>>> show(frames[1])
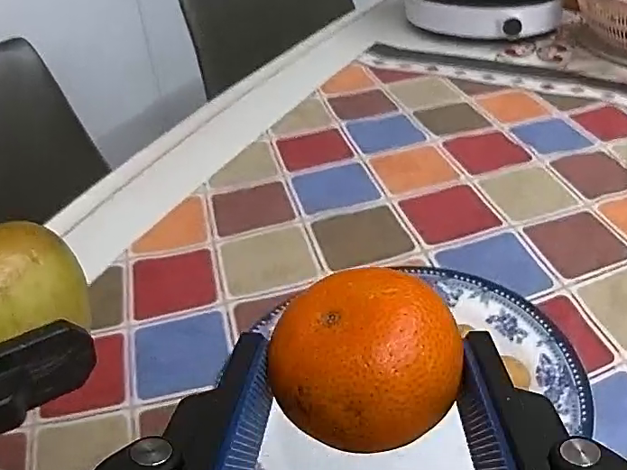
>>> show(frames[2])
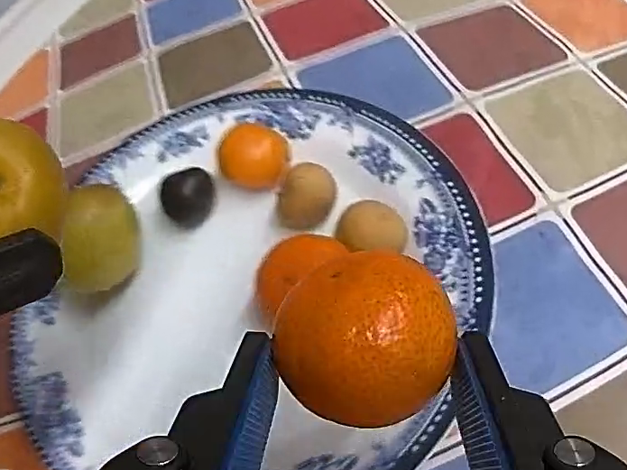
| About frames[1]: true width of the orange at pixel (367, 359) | 3.8 centimeters |
